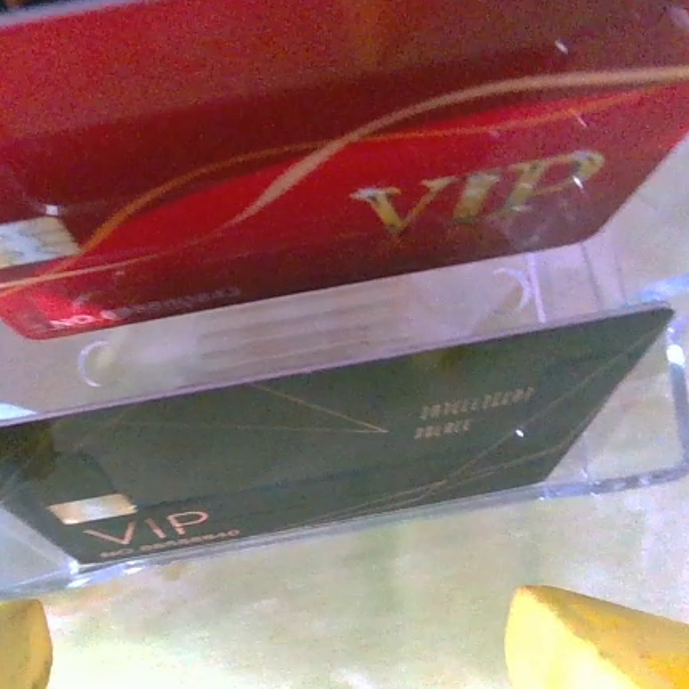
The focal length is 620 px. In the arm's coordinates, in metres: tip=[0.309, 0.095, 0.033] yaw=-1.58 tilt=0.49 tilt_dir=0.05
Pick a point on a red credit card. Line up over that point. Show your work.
Red credit card: pixel (136, 160)
Where the gripper would land: (280, 582)
Offset right in the picture ≈ -0.010 m
Offset up in the picture ≈ 0.055 m
Picture right, in the arm's axes = (cos(yaw), sin(yaw)) = (cos(-1.58), sin(-1.58)) = (-0.009, -1.000)
Picture up, in the arm's axes = (-sin(yaw), cos(yaw)) = (1.000, -0.009)
Move = offset right · picture right + offset up · picture up = -0.010 · (-0.009, -1.000) + 0.055 · (1.000, -0.009) = (0.055, 0.010) m
Target = tip + move = (0.309, 0.095) + (0.055, 0.010) = (0.364, 0.105) m
Length of the move = √(0.055² + 0.010²) = 0.056 m
Lined up before moving (within 0.02 m)? 0.056 ≥ 0.02, so no
